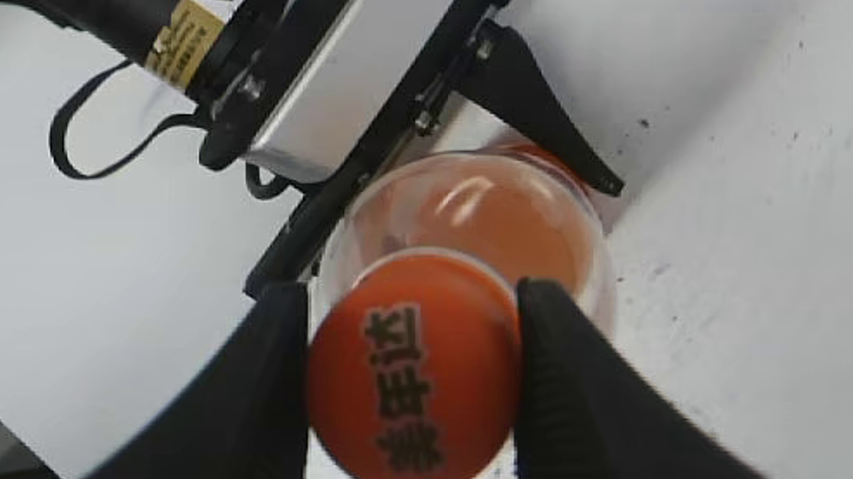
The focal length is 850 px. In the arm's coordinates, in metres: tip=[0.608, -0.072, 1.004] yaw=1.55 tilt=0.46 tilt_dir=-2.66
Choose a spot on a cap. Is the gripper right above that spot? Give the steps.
Cap: pixel (412, 389)
Spot straight below the gripper: (416, 351)
Error right in the picture ≈ 0.002 m
Error up in the picture ≈ -0.002 m
Picture right, in the arm's axes = (cos(yaw), sin(yaw)) = (cos(1.55), sin(1.55)) = (0.021, 1.000)
Picture up, in the arm's axes = (-sin(yaw), cos(yaw)) = (-1.000, 0.021)
Move = error right · picture right + error up · picture up = 0.002 · (0.021, 1.000) + (-0.002) · (-1.000, 0.021) = (0.002, 0.002) m
Goal = tip + move = (0.608, -0.072) + (0.002, 0.002) = (0.610, -0.070) m
Length of the move = √(0.002² + 0.002²) = 0.003 m
Lined up (within 0.02 m)? 0.003 < 0.02, so yes
